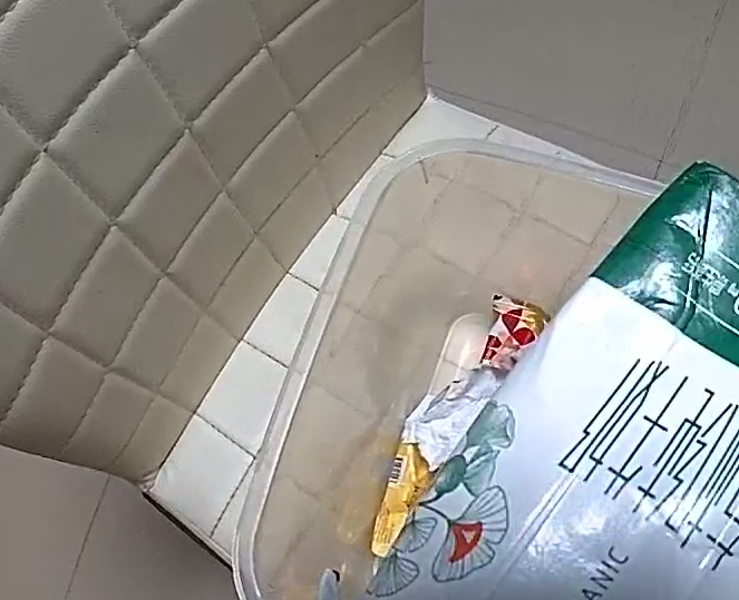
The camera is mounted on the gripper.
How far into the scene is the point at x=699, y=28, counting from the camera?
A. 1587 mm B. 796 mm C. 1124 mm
C. 1124 mm
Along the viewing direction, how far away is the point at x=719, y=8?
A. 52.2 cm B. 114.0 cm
B. 114.0 cm
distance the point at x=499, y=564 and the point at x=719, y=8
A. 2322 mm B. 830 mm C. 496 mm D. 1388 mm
D. 1388 mm
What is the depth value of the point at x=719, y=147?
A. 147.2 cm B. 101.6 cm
B. 101.6 cm
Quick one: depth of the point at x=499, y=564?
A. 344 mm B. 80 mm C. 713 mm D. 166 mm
B. 80 mm
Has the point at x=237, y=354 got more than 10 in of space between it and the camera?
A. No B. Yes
B. Yes
